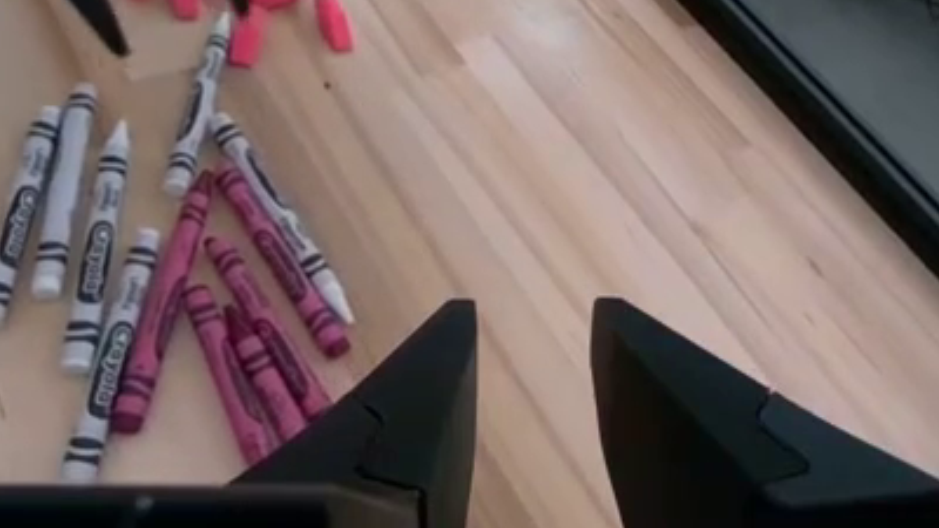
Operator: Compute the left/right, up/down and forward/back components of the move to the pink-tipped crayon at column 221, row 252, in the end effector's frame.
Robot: Left by 9.1 centimeters, down by 4.8 centimeters and forward by 12.9 centimeters
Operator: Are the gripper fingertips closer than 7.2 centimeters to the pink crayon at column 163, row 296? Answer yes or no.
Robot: No
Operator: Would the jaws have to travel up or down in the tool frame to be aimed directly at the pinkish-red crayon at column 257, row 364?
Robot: Down
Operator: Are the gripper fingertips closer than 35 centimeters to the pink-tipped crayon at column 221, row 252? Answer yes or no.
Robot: Yes
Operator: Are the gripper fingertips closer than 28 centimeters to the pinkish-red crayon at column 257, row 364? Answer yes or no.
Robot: Yes
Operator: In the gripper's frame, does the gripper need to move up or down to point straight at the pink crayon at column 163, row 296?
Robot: Down
